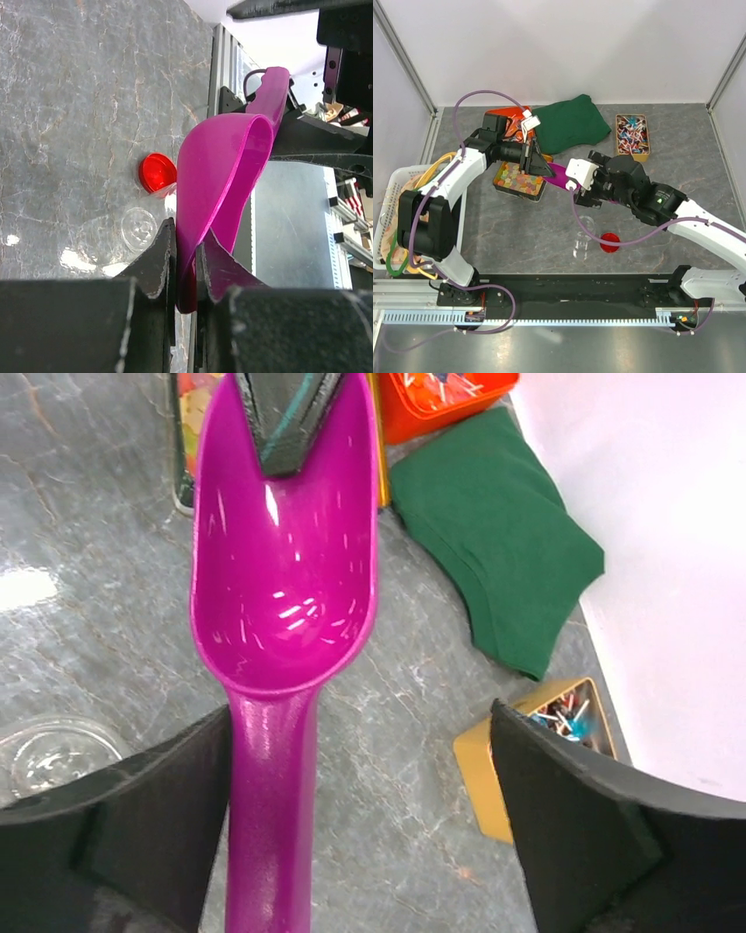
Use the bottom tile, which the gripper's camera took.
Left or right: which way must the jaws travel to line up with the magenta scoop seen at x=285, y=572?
left

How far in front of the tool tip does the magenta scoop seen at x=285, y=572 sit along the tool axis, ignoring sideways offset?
4.3 cm

